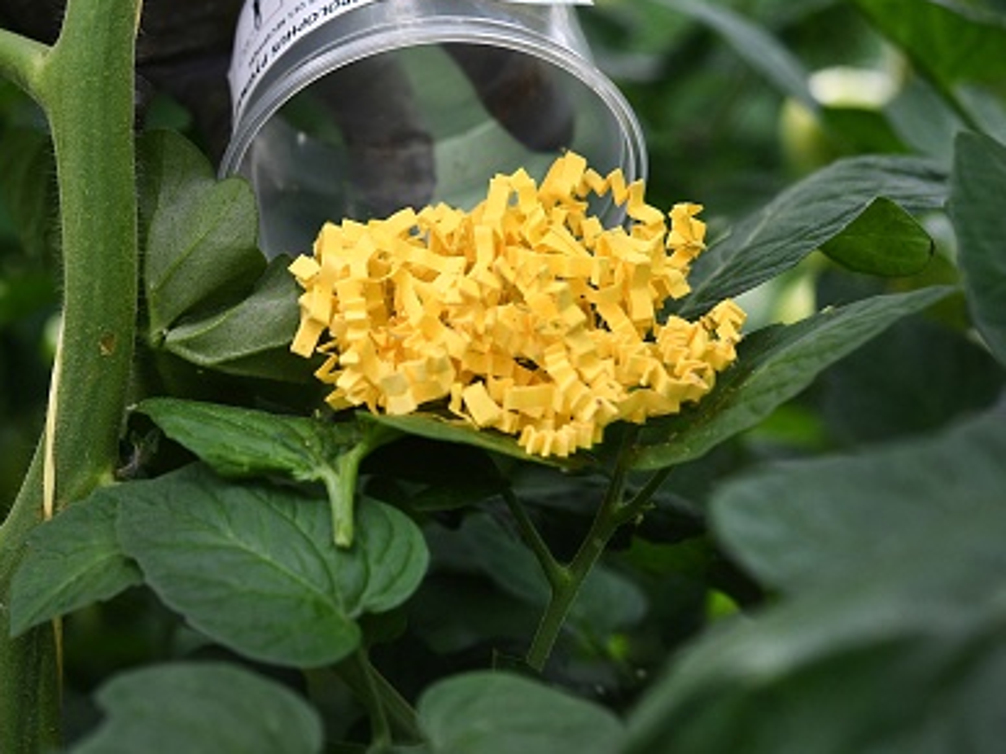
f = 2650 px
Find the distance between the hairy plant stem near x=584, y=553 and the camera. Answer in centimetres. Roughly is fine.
Approx. 59 centimetres.

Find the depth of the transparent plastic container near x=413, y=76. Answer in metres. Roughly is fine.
Approx. 0.77 metres.

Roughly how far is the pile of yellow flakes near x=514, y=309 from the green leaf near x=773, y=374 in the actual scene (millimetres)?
Approx. 56 millimetres.

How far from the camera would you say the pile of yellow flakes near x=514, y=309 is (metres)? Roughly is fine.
Approx. 0.56 metres.

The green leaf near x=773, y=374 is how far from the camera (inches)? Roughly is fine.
Approx. 22 inches.

